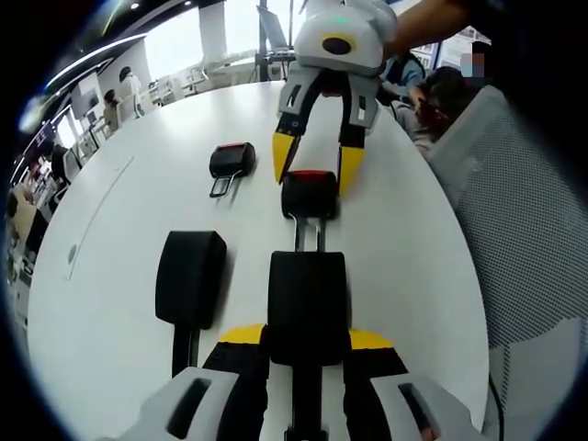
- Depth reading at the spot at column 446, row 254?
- Around 6.2 inches.
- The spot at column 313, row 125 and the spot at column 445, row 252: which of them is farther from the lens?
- The spot at column 313, row 125.
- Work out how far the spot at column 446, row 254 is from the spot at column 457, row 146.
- Around 7.0 inches.
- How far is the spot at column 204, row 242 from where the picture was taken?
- Around 5.1 inches.
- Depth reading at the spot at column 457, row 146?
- Around 7.7 inches.
